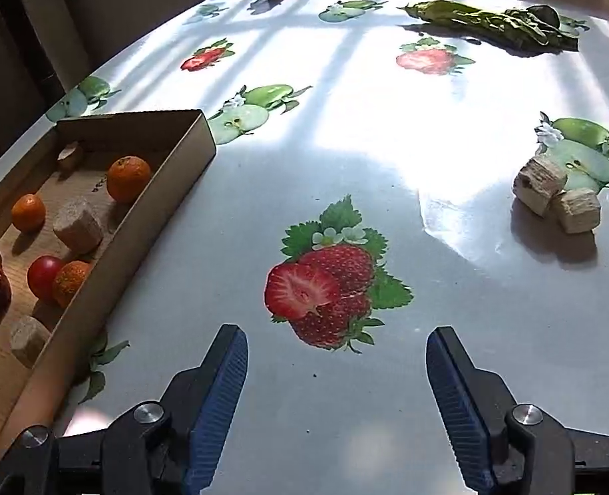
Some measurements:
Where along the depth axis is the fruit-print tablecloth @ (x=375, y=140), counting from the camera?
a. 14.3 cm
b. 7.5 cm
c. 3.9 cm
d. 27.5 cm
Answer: d
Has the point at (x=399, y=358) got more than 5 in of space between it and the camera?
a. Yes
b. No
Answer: a
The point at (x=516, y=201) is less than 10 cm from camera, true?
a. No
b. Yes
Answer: a
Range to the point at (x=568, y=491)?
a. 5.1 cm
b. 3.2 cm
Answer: a
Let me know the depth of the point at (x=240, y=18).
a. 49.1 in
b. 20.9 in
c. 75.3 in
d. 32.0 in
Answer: b
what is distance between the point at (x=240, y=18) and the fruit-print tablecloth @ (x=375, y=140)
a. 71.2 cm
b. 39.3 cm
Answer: b
